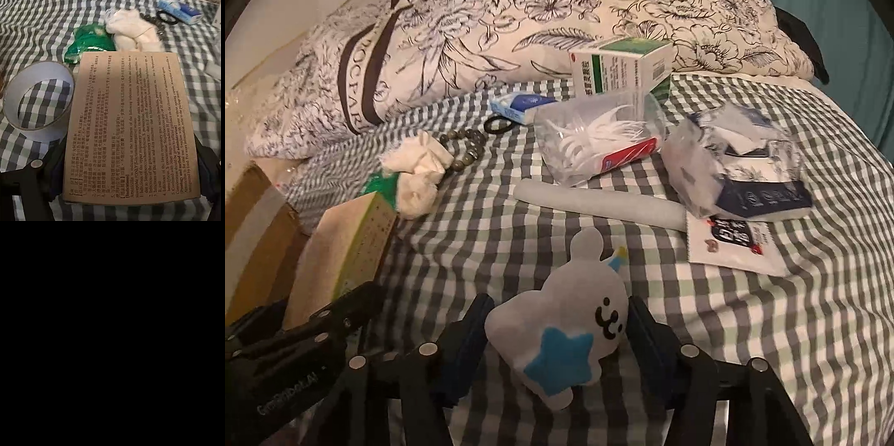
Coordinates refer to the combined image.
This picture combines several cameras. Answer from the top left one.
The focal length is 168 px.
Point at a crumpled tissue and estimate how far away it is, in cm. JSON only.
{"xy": [134, 33], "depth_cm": 19.4}
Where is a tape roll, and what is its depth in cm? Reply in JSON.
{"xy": [38, 102], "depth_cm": 16.5}
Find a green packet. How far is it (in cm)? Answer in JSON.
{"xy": [89, 42], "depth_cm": 19.4}
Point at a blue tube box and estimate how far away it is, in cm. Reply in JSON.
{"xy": [179, 10], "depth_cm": 26.1}
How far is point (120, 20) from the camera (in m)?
0.196
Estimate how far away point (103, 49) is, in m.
0.195
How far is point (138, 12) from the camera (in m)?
0.209
